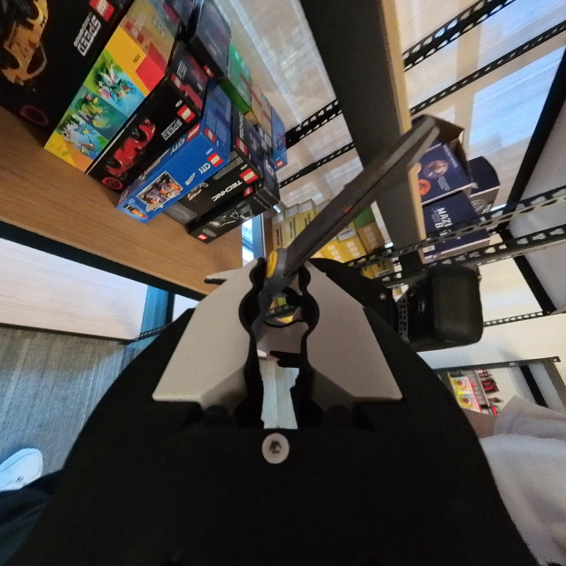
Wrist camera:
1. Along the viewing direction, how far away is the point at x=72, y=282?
86.4 cm
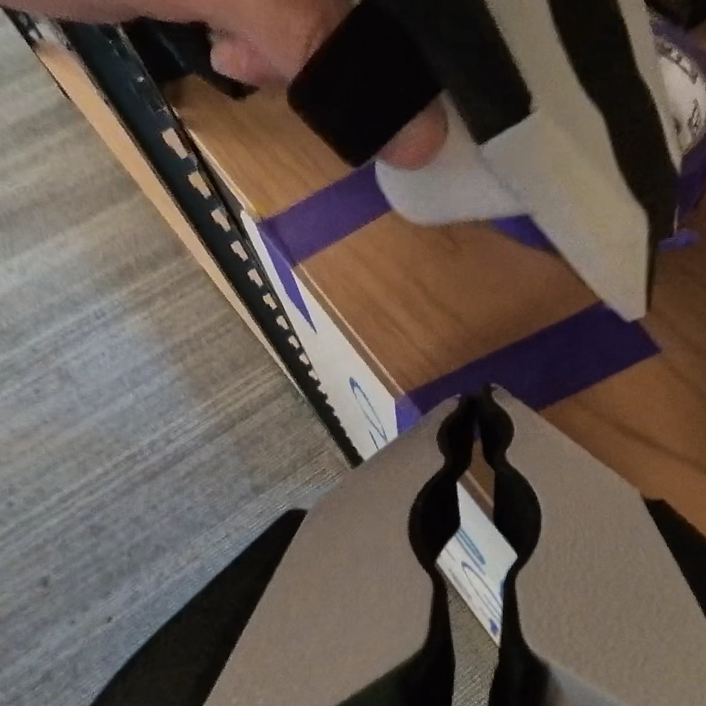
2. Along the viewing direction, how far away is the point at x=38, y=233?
133.0 cm
